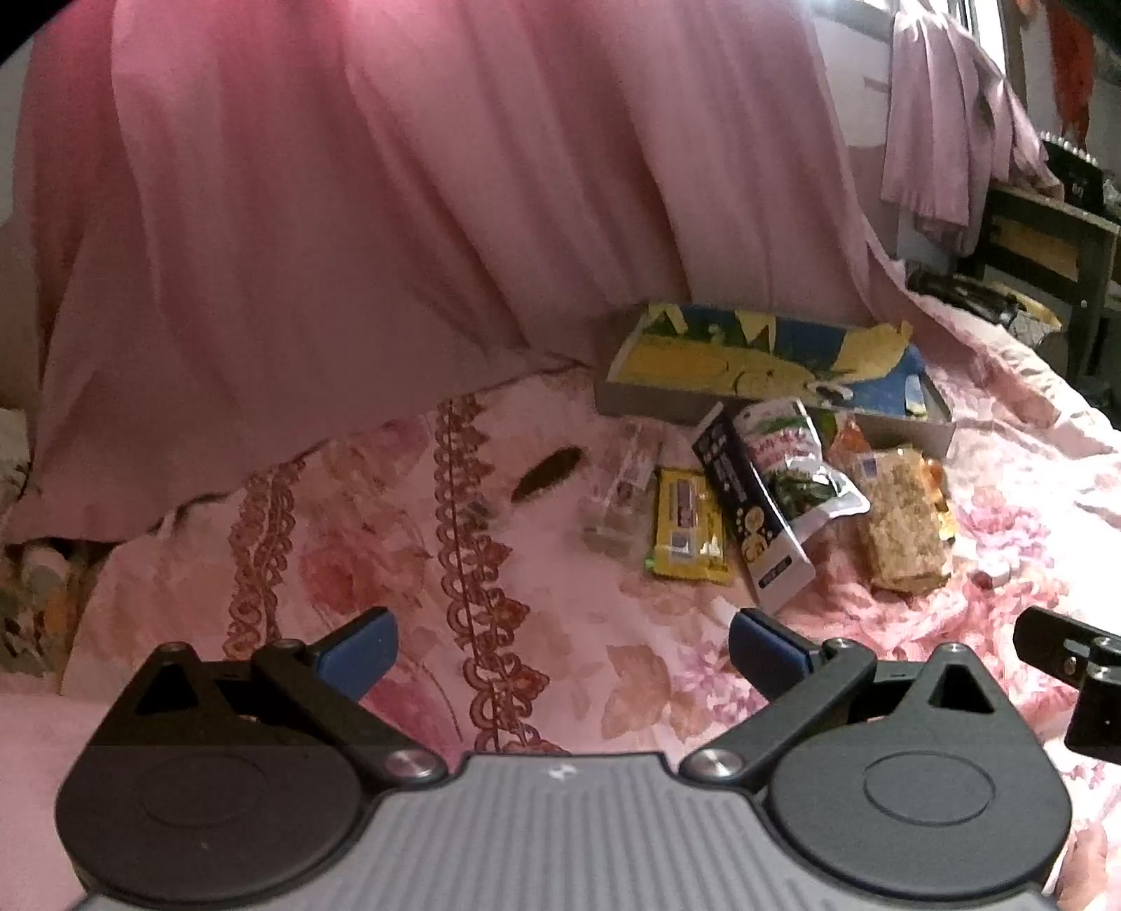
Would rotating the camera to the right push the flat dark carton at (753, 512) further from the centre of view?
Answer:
No.
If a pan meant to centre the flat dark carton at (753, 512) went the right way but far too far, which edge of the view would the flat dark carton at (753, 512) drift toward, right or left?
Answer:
Left.
